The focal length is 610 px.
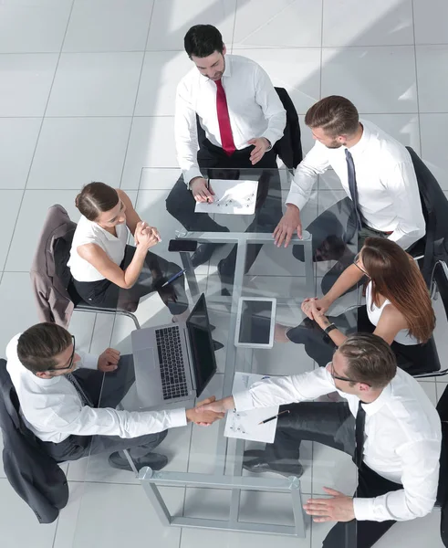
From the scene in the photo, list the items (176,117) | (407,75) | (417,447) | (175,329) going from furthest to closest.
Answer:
(407,75)
(176,117)
(175,329)
(417,447)

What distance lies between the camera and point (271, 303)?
2730mm

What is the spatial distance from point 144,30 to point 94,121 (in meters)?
1.04

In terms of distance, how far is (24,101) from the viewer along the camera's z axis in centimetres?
493

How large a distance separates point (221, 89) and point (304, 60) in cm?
171

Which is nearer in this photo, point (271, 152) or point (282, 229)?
point (282, 229)

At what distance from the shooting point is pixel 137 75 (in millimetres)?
4918

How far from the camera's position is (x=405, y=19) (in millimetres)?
4793

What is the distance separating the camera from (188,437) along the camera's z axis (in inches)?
93.0

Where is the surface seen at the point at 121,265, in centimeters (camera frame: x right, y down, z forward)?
(-54, -5, 322)

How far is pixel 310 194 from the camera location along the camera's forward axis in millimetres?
3000

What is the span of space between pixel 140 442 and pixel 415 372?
1.25 m

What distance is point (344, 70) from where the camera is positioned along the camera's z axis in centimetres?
463

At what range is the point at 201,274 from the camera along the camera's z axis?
2.88m

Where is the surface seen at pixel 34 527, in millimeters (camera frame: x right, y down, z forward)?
(-971, 1296, 3123)

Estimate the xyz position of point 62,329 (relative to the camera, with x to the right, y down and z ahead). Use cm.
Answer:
(-65, 22, 244)

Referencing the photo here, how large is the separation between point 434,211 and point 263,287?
84 centimetres

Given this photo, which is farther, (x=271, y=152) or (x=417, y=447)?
(x=271, y=152)

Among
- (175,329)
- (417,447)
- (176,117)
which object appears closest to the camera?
(417,447)

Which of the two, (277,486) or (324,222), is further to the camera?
(324,222)

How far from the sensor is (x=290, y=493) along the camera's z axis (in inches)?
88.6

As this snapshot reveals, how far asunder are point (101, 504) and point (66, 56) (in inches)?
158

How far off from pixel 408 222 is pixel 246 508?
4.68 feet
